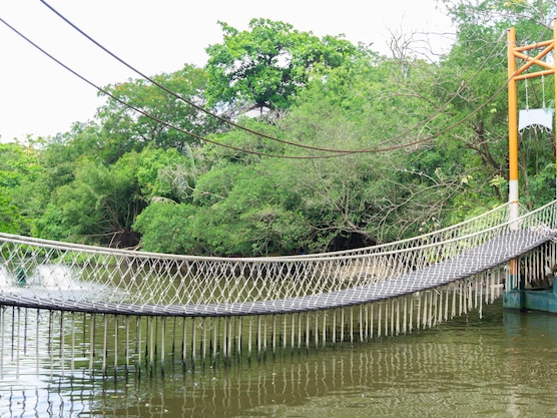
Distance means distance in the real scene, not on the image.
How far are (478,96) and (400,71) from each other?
2638mm

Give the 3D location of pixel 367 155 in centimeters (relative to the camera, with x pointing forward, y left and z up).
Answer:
(2002, -241, 145)

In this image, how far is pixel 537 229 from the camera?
13603 millimetres

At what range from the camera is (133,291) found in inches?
831

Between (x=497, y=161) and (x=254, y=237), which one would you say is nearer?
(x=497, y=161)

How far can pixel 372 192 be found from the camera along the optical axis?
782 inches

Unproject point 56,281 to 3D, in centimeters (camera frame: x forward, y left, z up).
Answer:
(868, 263, -85)

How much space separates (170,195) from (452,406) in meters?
21.9

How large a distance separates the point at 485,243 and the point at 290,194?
879 cm

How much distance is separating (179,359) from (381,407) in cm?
342

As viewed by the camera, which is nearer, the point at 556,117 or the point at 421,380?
the point at 421,380

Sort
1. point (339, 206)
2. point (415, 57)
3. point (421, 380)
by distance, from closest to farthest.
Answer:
point (421, 380)
point (415, 57)
point (339, 206)

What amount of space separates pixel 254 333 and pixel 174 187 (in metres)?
15.7

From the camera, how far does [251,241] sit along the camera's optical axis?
2337cm

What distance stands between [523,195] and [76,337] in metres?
9.73

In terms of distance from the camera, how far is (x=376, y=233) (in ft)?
67.8

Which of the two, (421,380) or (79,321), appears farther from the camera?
(79,321)

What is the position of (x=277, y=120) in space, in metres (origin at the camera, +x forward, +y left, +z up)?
(24.44, 0.02, 2.93)

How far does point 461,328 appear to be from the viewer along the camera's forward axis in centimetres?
1321

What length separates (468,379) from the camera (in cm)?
934

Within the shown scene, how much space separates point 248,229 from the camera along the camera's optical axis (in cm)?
2221

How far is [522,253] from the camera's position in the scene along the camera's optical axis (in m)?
12.9

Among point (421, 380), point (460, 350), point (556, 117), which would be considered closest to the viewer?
point (421, 380)
